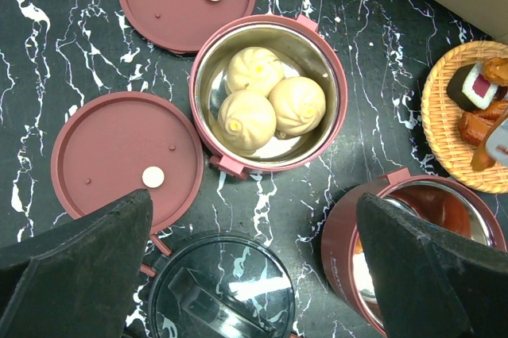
the woven plate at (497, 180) ahead of fingertips along the gripper's pointing direction = 145 mm
the woven plate offset from gripper (L/R) = right: 274 mm
